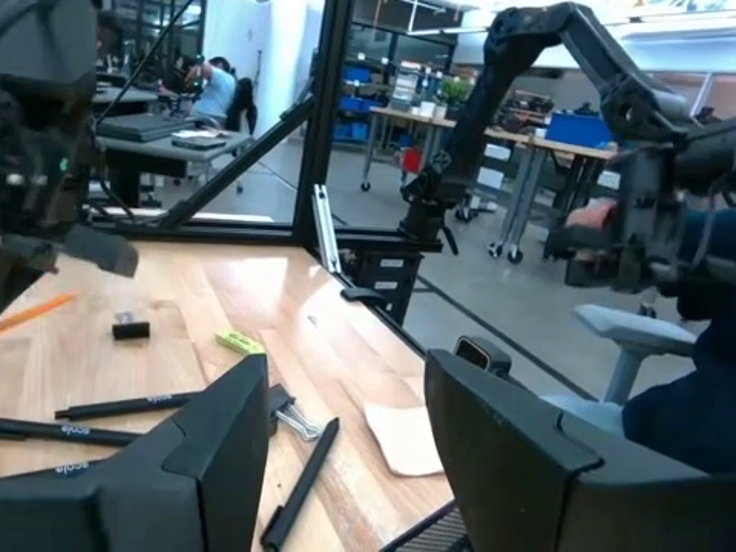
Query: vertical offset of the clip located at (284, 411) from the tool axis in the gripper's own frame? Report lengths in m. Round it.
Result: Down 0.18 m.
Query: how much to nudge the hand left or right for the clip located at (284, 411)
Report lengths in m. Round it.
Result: Left 0.02 m.
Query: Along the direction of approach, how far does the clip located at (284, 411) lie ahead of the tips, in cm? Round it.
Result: 24 cm.
